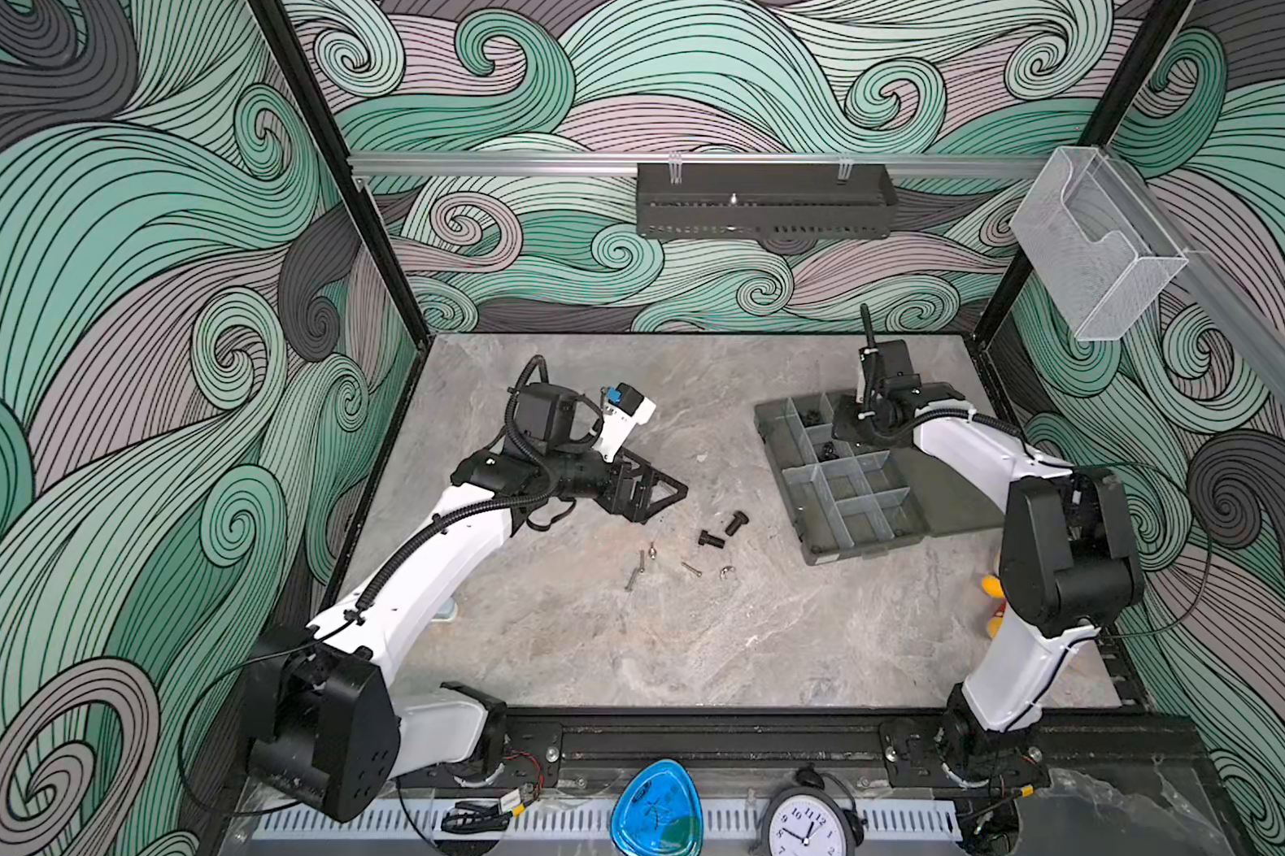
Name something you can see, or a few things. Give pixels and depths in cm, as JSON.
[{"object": "black base rail", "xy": [724, 753], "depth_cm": 76.1}, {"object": "small analog alarm clock", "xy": [812, 827], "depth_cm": 68.0}, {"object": "white slotted cable duct", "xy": [729, 822], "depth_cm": 71.1}, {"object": "silver long screw", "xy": [642, 554], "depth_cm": 93.2}]
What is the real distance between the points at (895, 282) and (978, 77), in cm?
40.2
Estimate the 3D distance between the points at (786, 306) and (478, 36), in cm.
72.5
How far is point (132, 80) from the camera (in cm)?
61.6
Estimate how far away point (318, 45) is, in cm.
84.3
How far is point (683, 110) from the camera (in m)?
0.90
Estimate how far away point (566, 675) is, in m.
0.82
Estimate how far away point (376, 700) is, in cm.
41.2
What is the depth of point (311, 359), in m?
0.91
